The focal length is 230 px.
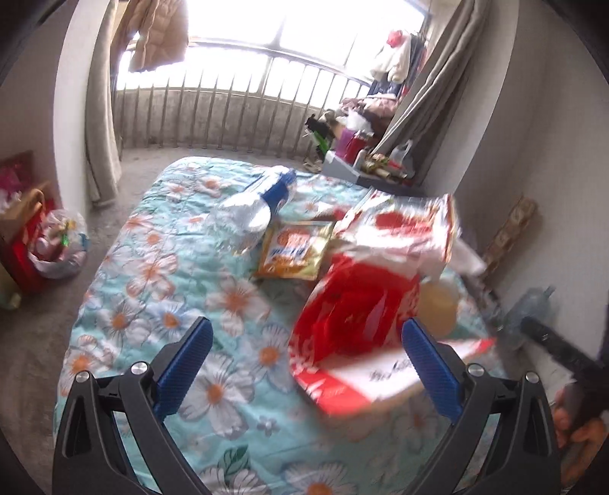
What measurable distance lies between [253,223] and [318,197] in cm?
20.4

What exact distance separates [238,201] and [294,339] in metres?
0.17

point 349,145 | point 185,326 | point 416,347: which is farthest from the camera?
point 349,145

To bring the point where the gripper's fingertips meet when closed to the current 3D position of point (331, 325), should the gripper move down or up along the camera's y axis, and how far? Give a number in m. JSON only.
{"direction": "down", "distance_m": 0.027}

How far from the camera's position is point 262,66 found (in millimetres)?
1566

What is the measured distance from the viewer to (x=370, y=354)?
21.3 cm

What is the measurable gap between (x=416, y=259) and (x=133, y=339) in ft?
1.01

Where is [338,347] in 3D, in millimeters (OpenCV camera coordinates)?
(32, 88, 214)

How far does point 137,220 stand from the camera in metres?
0.27

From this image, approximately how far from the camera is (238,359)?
0.624 ft

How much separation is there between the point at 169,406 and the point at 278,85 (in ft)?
7.68

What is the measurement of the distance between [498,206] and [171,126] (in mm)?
2881

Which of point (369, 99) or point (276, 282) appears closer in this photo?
point (276, 282)

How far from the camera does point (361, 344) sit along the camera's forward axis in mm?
223

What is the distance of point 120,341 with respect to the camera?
155 mm

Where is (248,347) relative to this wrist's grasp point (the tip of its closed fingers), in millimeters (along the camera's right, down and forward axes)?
(-52, 49, 71)

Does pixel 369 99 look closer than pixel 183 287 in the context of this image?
No

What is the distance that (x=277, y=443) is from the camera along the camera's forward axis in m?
0.14

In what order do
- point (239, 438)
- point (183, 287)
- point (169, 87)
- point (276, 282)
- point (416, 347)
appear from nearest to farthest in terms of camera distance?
1. point (416, 347)
2. point (239, 438)
3. point (183, 287)
4. point (276, 282)
5. point (169, 87)

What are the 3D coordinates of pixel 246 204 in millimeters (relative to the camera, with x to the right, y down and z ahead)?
(-69, -62, 269)

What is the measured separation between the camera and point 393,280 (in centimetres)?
24.2

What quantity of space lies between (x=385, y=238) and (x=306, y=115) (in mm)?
2195

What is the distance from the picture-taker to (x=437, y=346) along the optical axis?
0.263 ft

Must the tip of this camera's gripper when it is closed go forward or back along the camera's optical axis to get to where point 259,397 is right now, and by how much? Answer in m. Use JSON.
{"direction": "forward", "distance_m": 0.038}

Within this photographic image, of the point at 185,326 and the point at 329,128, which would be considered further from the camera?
the point at 329,128

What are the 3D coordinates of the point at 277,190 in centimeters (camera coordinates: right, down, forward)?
(-3.9, -9.5, 32.9)

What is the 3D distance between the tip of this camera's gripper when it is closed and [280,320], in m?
0.11
